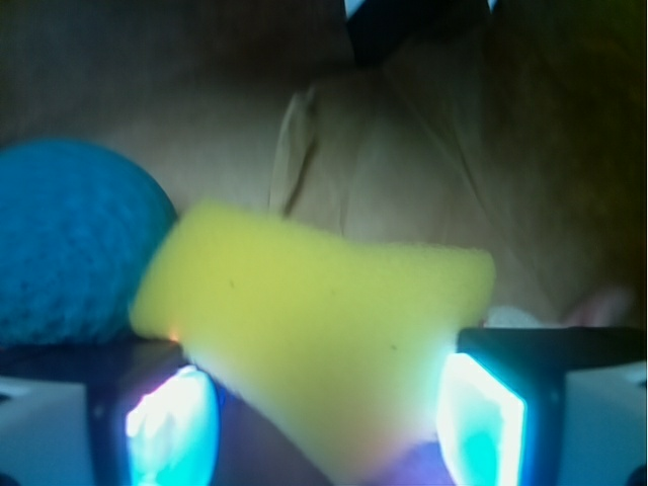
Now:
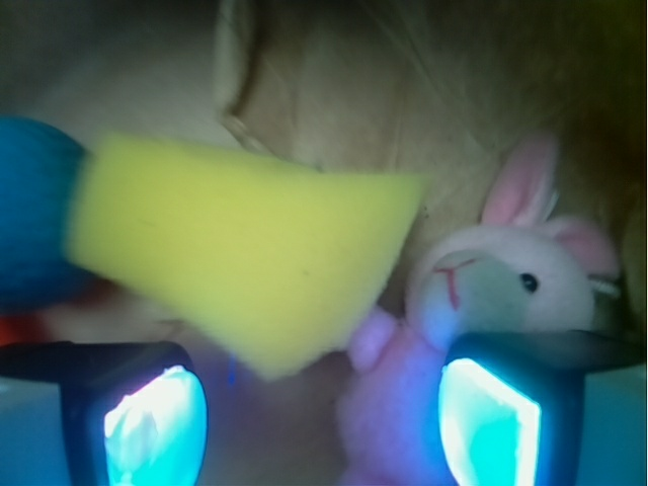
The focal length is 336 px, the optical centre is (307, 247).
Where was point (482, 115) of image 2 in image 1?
[524, 235]
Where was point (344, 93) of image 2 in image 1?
[395, 201]
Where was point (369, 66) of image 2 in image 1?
[419, 176]
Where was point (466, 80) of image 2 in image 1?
[510, 199]
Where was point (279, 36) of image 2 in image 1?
[336, 138]
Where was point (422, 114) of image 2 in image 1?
[468, 229]
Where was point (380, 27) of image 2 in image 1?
[431, 140]
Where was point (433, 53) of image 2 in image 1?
[481, 170]
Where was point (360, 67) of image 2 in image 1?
[412, 177]
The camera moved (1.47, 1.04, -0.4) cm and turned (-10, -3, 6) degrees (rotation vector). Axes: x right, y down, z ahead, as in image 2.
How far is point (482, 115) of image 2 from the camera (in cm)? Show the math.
In image 1: (524, 235)
Lens distortion: too large to triangulate
Estimated depth ≈ 8.4 cm
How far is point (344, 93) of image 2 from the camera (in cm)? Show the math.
In image 1: (395, 201)
Lens distortion: small
With the camera's turn undone = (395, 201) rotated by (10, 3, -6) degrees = (410, 127)
Disparity in x = 410 − 344 = 66 px
Pixels from centre = 410 − 307 = 103 px
Depth = (focal length × move right − pixels from centre × move ahead) ÷ disparity = (336 × 1.47 − 103 × (-0.4)) ÷ 66 = (493.92 − (-41.2)) ÷ 66 = 535.12 ÷ 66 = 8.1 cm
